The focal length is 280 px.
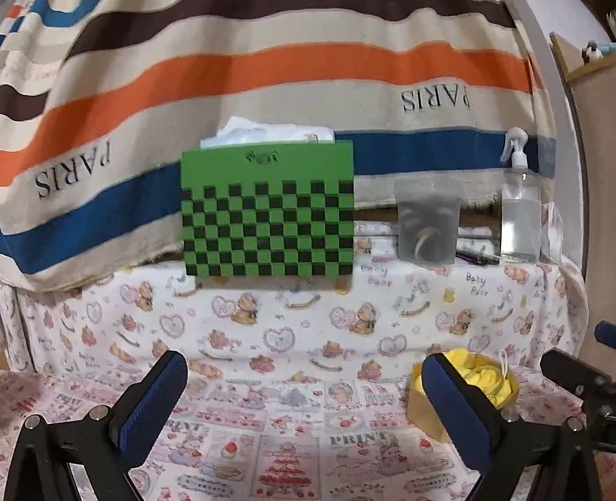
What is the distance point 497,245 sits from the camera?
0.40 metres

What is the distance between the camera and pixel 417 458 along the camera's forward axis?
17.5cm

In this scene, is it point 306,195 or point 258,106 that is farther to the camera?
point 258,106

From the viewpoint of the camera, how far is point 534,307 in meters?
0.30

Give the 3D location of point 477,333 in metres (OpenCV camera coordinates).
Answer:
(0.226, 0.105, 0.307)

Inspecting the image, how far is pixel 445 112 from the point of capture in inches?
13.10

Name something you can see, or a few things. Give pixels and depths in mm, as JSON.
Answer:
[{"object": "box", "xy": [422, 412], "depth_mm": 217}]

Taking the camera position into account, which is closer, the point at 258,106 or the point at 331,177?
the point at 331,177

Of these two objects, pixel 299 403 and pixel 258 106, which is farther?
pixel 258 106

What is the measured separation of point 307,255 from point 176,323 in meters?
0.18

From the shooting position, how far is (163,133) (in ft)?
0.94

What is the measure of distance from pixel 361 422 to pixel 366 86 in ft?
1.38

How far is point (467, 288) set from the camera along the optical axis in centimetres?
29.4

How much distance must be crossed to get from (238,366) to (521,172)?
489 millimetres

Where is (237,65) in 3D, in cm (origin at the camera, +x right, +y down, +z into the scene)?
(-9.9, -27.1, 33.1)

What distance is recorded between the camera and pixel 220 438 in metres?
0.20

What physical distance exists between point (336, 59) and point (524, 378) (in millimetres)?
517

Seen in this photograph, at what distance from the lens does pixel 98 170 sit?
0.27 metres
